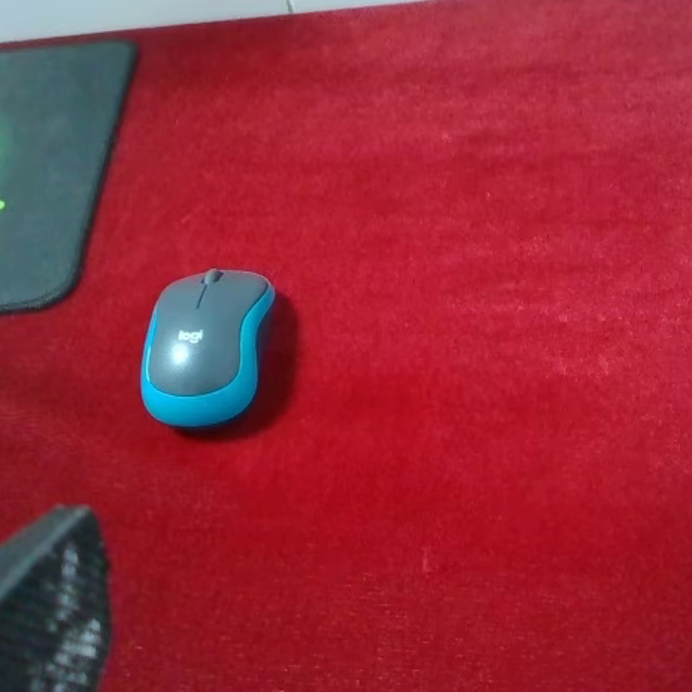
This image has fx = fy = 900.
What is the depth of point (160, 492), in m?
0.412
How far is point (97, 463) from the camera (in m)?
0.425
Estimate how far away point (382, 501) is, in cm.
39.7
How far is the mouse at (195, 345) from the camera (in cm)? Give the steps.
Physical size: about 5.6 cm
Opposite edges: (146, 336), (260, 358)
Size in pixels = sqrt((260 - 146)^2 + (358 - 336)^2) = 116 px
Distance from the camera = focal length * physical size / size in pixels = 900 * 5.6 / 116 = 43.4 cm
